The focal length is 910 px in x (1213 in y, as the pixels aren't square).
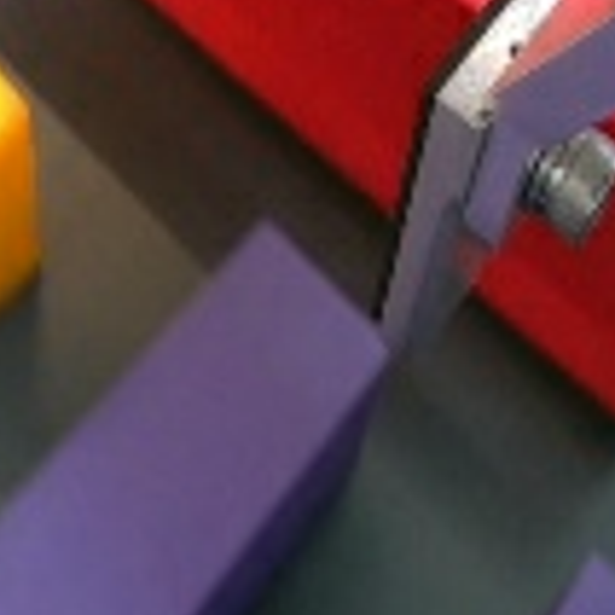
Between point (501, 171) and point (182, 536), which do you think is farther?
point (182, 536)

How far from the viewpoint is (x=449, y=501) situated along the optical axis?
7.33 inches

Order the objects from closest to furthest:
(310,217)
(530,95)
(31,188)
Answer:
(530,95), (31,188), (310,217)

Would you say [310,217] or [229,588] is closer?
[229,588]

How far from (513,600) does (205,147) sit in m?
0.101

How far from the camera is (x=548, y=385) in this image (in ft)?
0.662

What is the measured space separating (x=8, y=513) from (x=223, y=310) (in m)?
0.046

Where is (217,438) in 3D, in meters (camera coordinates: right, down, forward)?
(-0.015, 0.016, 0.151)

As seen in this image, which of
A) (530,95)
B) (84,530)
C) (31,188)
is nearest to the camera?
(530,95)

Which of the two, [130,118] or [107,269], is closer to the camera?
[107,269]

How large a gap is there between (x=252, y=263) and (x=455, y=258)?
54 millimetres

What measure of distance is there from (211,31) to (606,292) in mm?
101

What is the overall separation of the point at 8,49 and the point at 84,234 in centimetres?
5.0

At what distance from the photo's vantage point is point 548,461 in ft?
0.636

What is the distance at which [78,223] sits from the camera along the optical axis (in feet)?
0.661

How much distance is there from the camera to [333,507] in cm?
18.2

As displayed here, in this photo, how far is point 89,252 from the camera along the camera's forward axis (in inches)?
7.82

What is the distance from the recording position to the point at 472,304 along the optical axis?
208mm

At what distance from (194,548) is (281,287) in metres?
0.041

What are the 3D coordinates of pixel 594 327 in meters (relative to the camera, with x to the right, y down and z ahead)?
(0.055, 0.003, 0.187)

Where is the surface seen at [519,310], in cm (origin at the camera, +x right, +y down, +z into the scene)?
(4.3, 0.0, 19.8)

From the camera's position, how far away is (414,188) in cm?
11.6

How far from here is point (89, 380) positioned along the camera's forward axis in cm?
18.5
